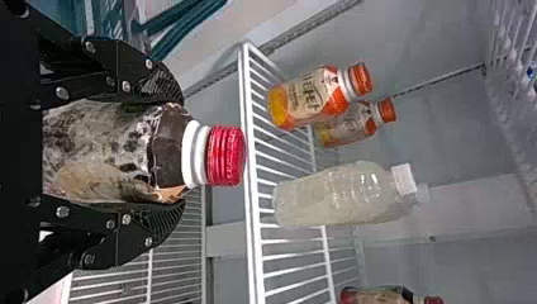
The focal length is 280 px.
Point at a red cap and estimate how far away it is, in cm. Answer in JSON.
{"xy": [226, 146], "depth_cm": 16.2}
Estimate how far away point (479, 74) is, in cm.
49.2
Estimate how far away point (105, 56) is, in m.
0.121
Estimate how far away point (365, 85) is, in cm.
32.7
